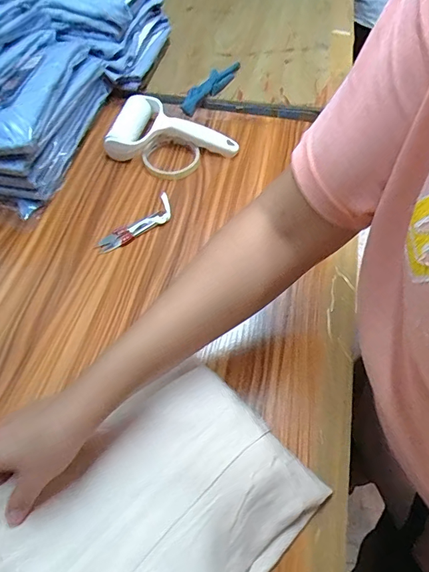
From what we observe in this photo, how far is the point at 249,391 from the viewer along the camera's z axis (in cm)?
41.6

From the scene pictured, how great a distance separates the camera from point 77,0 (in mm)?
623

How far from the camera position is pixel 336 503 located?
35.5 centimetres

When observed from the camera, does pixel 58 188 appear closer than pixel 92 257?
No

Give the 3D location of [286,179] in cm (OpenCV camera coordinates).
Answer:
(5.8, -8.4, 32.0)

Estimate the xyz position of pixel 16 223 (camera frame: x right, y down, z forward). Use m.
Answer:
(-0.263, -0.082, 0.537)

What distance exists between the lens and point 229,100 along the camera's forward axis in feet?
2.27

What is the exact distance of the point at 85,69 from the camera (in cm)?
60.6

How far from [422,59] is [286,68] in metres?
0.61

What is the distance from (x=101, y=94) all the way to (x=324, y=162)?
506 millimetres

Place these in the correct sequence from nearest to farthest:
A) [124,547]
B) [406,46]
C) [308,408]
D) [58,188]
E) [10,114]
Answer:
1. [406,46]
2. [124,547]
3. [308,408]
4. [10,114]
5. [58,188]

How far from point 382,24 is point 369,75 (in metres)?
0.03

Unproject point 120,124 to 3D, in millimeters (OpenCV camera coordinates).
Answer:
(-143, -245, 615)

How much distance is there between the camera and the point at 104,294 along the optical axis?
1.591 ft

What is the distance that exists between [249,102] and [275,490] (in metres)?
0.60

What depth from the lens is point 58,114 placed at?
0.55 metres

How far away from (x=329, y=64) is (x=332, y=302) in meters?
0.51

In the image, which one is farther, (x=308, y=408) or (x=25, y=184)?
(x=25, y=184)

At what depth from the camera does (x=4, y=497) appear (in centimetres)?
33.4

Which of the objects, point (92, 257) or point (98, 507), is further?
point (92, 257)

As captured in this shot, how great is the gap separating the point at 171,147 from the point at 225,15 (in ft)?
1.50

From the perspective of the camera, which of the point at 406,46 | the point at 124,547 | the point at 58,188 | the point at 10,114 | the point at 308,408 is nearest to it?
the point at 406,46

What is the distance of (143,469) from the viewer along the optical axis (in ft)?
1.10
